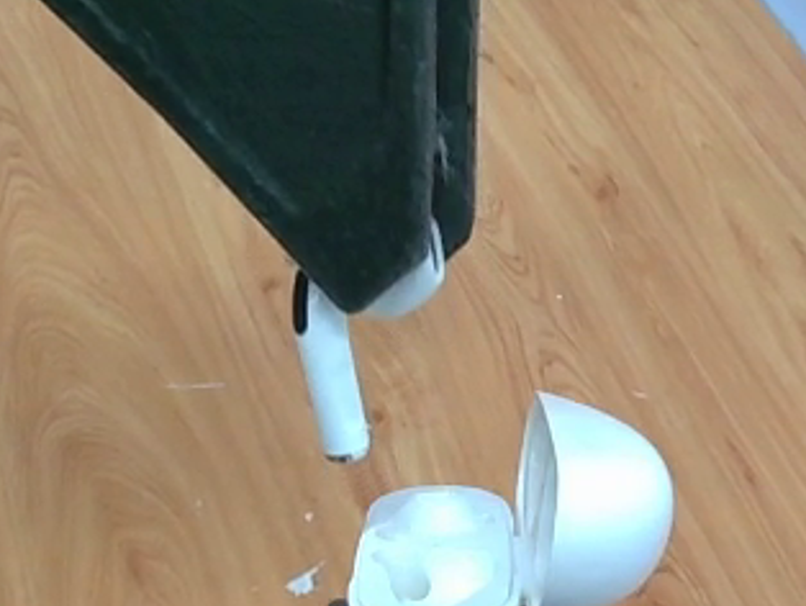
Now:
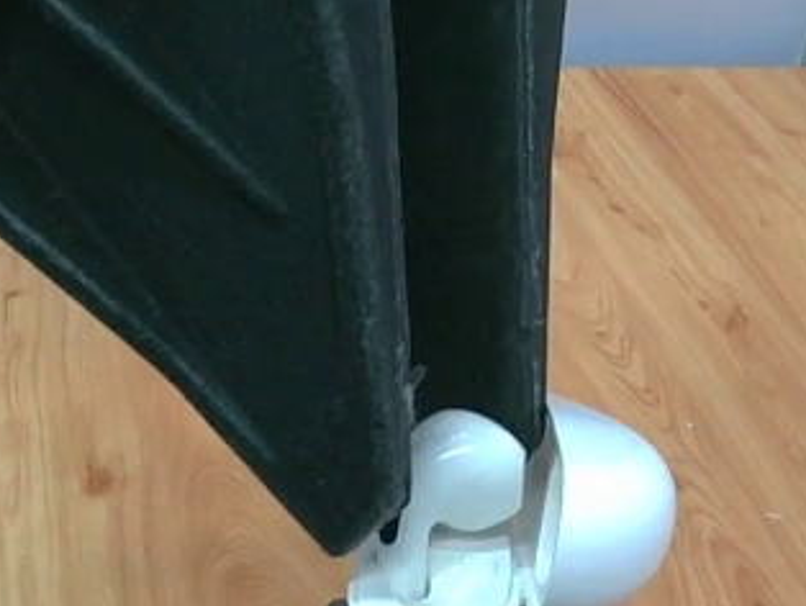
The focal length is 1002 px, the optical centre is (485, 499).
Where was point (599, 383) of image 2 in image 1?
[471, 249]
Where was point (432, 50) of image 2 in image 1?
moved
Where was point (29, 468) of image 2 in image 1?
out of view
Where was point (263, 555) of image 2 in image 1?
[101, 421]
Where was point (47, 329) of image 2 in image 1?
out of view
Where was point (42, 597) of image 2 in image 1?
out of view
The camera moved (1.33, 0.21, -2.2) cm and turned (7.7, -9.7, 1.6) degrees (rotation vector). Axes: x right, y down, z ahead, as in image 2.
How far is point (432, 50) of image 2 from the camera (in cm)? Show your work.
Match in image 1: it moved, so can't triangulate
Depth by eye ~ 12.1 cm
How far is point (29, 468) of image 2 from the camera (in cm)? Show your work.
Match in image 1: out of view, so can't triangulate
Depth by eye ~ 41.8 cm
